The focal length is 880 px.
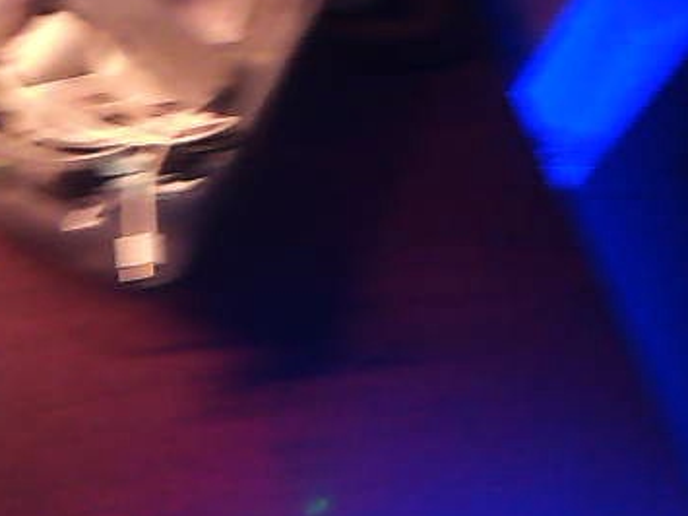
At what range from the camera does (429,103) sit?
0.60 metres

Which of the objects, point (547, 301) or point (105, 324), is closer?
point (105, 324)

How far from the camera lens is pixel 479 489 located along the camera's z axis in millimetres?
463

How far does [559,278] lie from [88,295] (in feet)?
0.92

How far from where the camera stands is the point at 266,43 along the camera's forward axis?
0.50 meters

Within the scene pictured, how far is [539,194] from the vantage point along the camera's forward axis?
0.58 meters

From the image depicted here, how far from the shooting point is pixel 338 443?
1.495ft

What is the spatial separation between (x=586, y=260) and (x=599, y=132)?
0.30 m

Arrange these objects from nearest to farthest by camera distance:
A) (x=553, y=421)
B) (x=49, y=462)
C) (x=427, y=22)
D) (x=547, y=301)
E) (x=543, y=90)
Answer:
(x=49, y=462)
(x=553, y=421)
(x=547, y=301)
(x=427, y=22)
(x=543, y=90)

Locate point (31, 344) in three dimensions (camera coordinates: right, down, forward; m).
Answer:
(-0.158, 0.044, 0.439)

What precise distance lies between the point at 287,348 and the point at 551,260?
18.1 cm

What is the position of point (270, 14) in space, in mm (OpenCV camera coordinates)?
(-44, -145, 514)

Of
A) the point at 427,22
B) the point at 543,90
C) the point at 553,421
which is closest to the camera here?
the point at 553,421

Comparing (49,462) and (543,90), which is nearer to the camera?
(49,462)

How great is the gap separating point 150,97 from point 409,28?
0.791 feet

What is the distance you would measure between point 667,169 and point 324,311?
52.15 inches

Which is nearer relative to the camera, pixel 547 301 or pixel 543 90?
pixel 547 301

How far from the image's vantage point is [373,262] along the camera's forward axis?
1.703ft

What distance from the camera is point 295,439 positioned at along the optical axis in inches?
17.76

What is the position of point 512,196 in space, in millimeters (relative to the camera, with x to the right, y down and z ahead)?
(107, -39, 573)

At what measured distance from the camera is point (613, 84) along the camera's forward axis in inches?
30.11

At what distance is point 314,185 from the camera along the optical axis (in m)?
0.54

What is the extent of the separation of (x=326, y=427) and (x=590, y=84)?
1.434 ft
